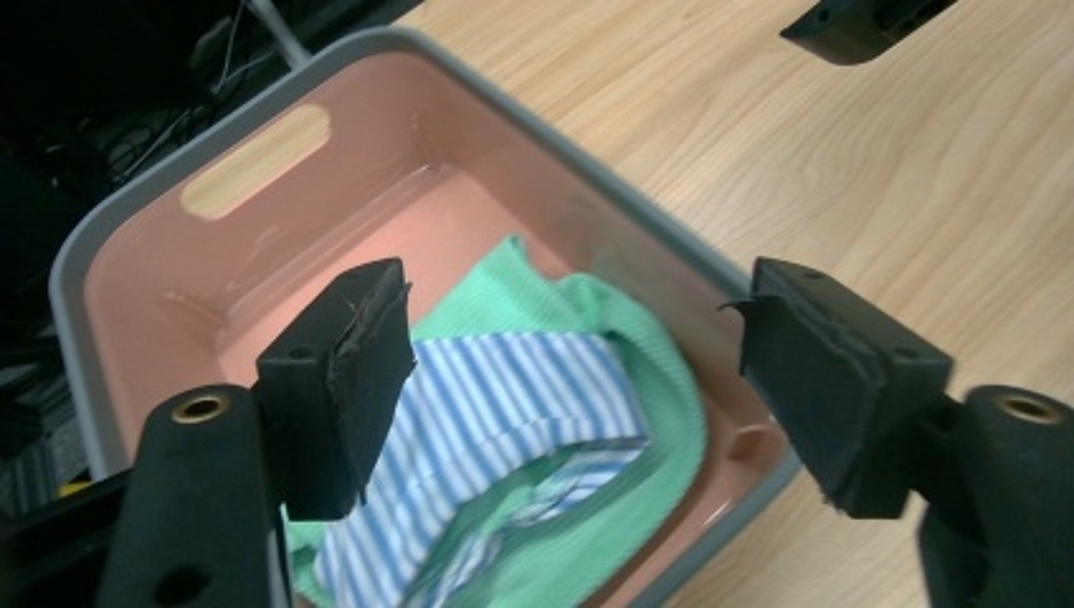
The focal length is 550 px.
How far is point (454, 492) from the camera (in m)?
0.20
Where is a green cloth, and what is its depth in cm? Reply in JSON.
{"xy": [566, 553], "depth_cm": 20.4}
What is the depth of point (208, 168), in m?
0.26
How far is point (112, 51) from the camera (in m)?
1.26
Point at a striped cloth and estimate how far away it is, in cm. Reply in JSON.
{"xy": [515, 399], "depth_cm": 22.4}
